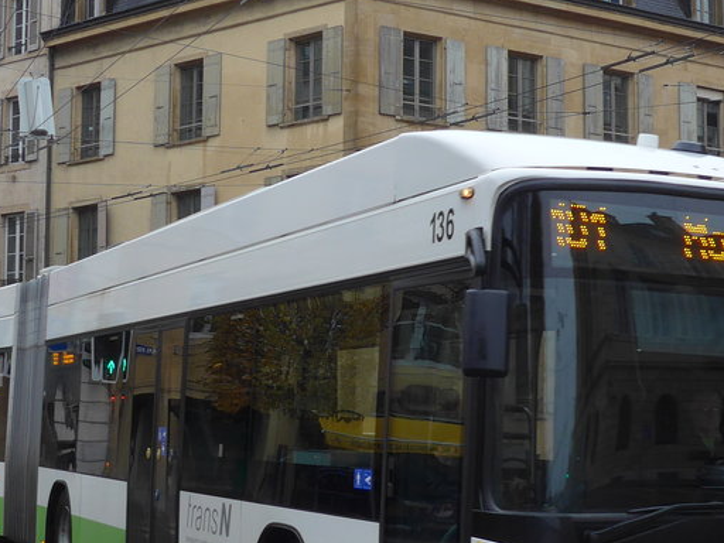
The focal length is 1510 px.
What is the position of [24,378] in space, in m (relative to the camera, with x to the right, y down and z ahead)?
(-3.39, 1.08, 15.19)

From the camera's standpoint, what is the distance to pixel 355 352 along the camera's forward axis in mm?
7782

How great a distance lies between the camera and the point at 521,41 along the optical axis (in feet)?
113

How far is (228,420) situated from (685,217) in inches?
155

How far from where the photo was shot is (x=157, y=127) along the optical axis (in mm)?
36016

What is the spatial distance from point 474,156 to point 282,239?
2472 millimetres

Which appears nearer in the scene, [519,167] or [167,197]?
[519,167]

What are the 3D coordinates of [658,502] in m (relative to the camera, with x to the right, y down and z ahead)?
(1.24, 0.97, 6.25)

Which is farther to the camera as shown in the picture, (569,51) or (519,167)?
(569,51)

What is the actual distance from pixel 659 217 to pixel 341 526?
2422 millimetres

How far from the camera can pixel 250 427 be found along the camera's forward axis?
918 centimetres

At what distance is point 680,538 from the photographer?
6243mm

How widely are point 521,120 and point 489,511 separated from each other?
28.6 m

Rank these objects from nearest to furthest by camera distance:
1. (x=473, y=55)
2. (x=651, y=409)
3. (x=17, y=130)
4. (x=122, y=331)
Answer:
(x=651, y=409)
(x=122, y=331)
(x=473, y=55)
(x=17, y=130)

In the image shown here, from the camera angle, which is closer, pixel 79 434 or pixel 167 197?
pixel 79 434

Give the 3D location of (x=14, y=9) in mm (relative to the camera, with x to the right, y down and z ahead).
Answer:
(-9455, -7140, 41573)

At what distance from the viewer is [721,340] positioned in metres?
6.48

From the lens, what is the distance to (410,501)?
276 inches

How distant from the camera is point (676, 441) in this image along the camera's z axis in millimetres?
6320

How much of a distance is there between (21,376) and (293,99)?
732 inches

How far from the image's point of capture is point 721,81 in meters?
38.0

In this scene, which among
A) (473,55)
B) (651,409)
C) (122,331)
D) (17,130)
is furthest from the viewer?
(17,130)

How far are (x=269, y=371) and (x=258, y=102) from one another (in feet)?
82.8
